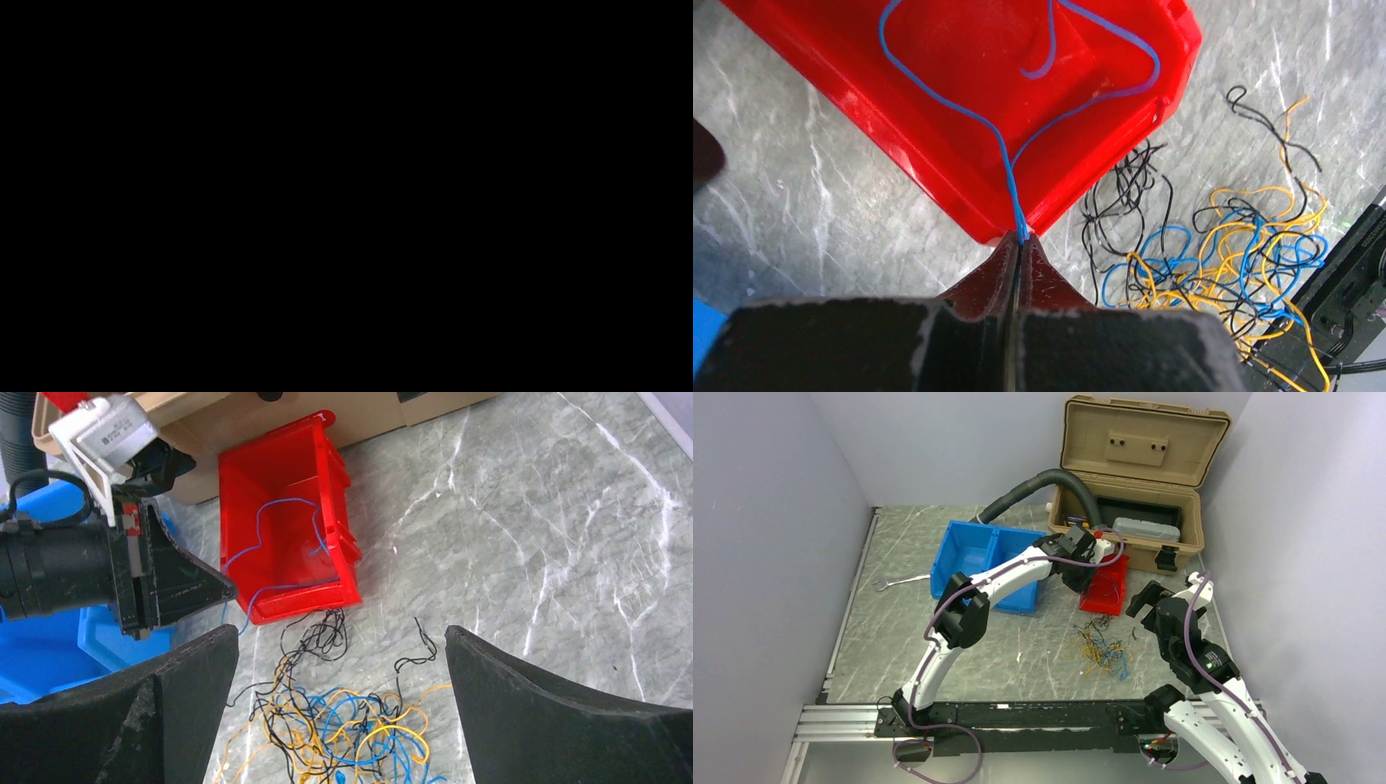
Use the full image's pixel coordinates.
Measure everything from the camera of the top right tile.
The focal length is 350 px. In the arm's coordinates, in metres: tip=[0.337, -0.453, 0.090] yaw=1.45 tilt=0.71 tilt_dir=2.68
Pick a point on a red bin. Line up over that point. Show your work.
Red bin: pixel (856, 98)
Going straight down, the gripper lands at: (996, 201)
Gap right in the picture ≈ -0.058 m
Gap up in the picture ≈ 0.055 m
Picture right, in the arm's axes = (cos(yaw), sin(yaw)) = (cos(1.45), sin(1.45)) = (0.121, 0.993)
Picture up, in the arm's axes = (-sin(yaw), cos(yaw)) = (-0.993, 0.121)
Move = gap right * picture right + gap up * picture up = -0.058 * (0.121, 0.993) + 0.055 * (-0.993, 0.121) = (-0.062, -0.051) m
Goal = tip + move = (0.337, -0.453) + (-0.062, -0.051) = (0.275, -0.504) m
Distance to move = sqrt((-0.062)^2 + (-0.051)^2) = 0.080 m
Already lined up (within 0.02 m)? 0.080 >= 0.02, so no
